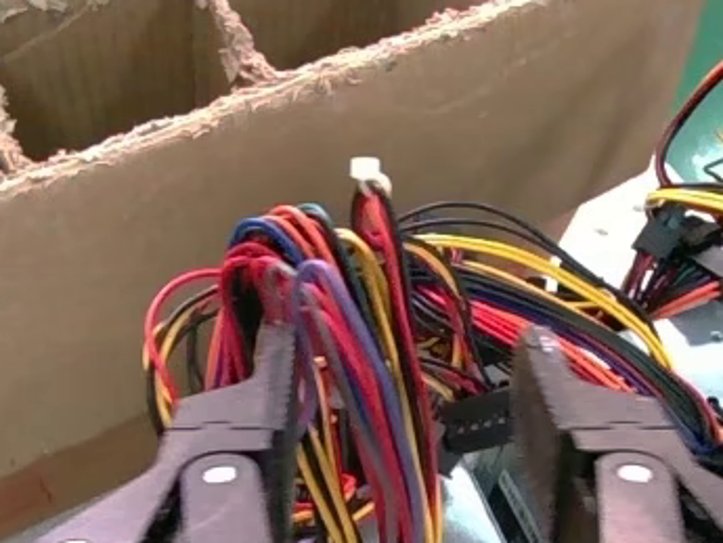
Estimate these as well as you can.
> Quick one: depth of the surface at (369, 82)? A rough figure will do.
About 31 cm.
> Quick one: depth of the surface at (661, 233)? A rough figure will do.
About 30 cm.
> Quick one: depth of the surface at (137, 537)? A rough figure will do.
About 10 cm.
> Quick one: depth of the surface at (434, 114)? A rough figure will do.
About 34 cm.
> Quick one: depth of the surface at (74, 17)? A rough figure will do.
About 35 cm.
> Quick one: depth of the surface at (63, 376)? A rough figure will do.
About 33 cm.
